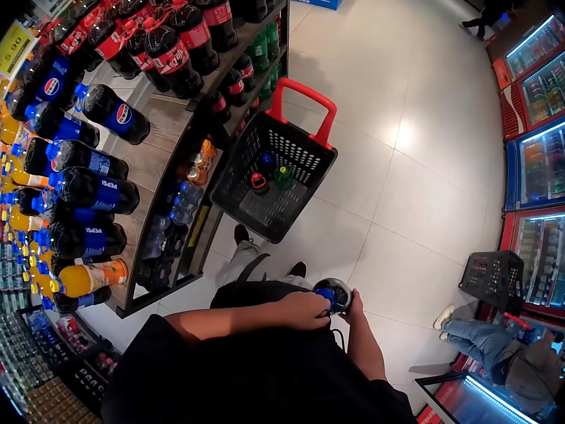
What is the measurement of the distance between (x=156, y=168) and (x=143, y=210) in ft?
0.443

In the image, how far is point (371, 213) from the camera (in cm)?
139.9

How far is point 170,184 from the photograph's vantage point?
79.6 cm

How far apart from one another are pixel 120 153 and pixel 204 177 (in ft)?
1.309

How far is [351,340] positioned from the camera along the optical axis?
1.614 feet

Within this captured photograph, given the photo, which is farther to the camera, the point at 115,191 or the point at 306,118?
the point at 306,118

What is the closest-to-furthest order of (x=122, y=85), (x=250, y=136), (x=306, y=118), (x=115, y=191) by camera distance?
(x=115, y=191) → (x=122, y=85) → (x=250, y=136) → (x=306, y=118)

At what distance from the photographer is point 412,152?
143.2 centimetres

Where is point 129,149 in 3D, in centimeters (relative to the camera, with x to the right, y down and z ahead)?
(-53.2, -21.8, 59.4)

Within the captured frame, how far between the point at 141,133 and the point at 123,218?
11.05 inches

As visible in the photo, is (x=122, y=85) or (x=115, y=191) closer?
(x=115, y=191)

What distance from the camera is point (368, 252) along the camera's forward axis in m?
1.407

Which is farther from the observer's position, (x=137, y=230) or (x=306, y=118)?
(x=306, y=118)

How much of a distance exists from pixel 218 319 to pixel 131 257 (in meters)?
0.440

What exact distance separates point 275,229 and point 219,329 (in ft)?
3.290

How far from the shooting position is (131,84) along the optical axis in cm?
51.6

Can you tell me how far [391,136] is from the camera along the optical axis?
1425 millimetres

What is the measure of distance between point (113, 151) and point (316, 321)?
2.632 ft

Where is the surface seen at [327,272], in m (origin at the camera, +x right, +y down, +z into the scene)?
(0.297, 0.400, 1.373)

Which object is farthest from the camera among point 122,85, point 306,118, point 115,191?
point 306,118

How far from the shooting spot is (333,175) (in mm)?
1401

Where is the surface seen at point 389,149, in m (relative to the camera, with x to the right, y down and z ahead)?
(0.788, -0.464, 1.419)

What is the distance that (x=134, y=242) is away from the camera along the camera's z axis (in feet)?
1.834
